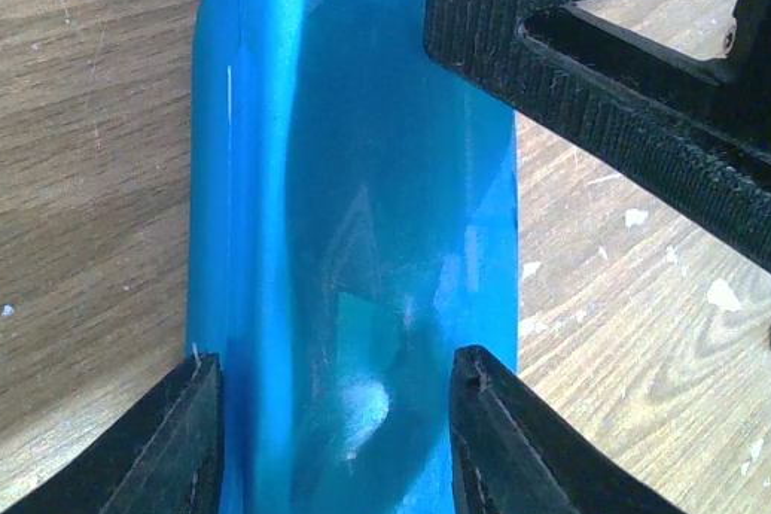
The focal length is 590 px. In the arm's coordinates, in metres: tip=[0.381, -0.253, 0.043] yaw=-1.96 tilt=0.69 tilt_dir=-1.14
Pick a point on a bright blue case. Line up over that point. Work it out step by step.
Bright blue case: pixel (354, 216)
Going straight down, the gripper lands at: (335, 388)
Gap right in the picture: about 0.003 m
Gap up in the picture: about 0.028 m
Picture right, in the arm's axes = (cos(yaw), sin(yaw)) = (cos(-1.96), sin(-1.96)) = (-0.379, -0.925)
Picture up, in the arm's axes = (-sin(yaw), cos(yaw)) = (0.925, -0.379)
Move = gap right * picture right + gap up * picture up = 0.003 * (-0.379, -0.925) + 0.028 * (0.925, -0.379) = (0.025, -0.013) m
Goal = tip + move = (0.381, -0.253) + (0.025, -0.013) = (0.406, -0.266) m
Length of the move = sqrt(0.025^2 + (-0.013)^2) = 0.028 m
Lined up before the move (within 0.02 m)? 0.028 >= 0.02, so no
